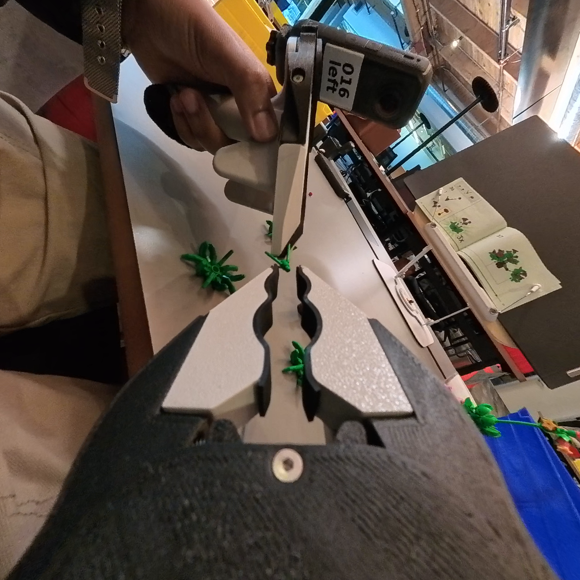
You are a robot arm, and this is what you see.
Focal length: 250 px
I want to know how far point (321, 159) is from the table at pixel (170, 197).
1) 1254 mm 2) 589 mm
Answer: 2)
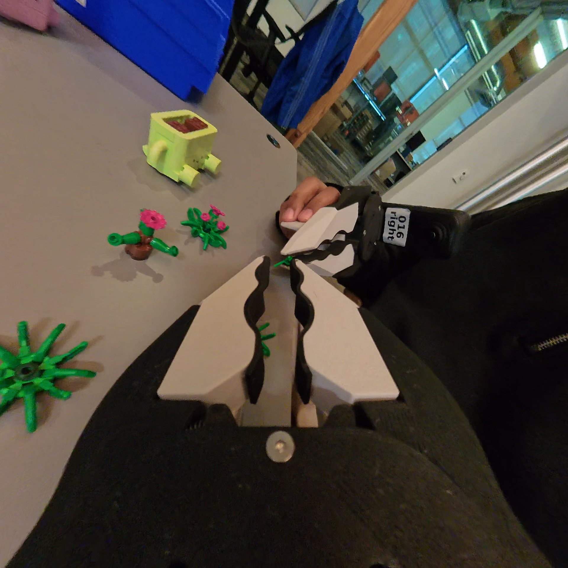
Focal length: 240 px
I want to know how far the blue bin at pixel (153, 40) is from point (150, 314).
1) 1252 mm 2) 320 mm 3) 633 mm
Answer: 2)
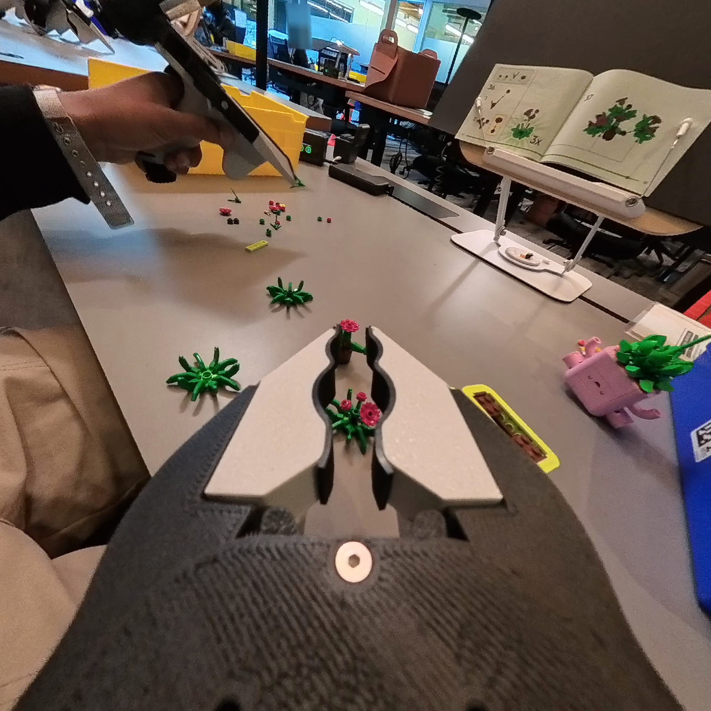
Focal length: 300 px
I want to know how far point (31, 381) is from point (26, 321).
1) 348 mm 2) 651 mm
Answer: 2)
